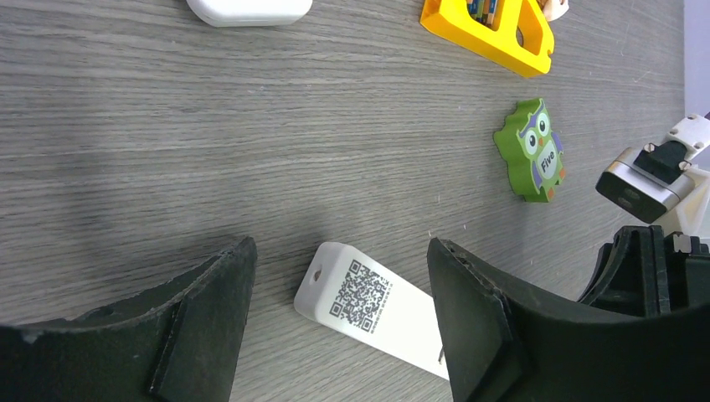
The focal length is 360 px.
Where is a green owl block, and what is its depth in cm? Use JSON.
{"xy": [528, 142], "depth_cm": 25.4}
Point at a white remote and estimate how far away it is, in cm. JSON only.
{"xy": [356, 297], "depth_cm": 16.0}
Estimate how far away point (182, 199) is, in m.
0.137
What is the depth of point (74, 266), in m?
0.118
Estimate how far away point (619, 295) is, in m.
0.194
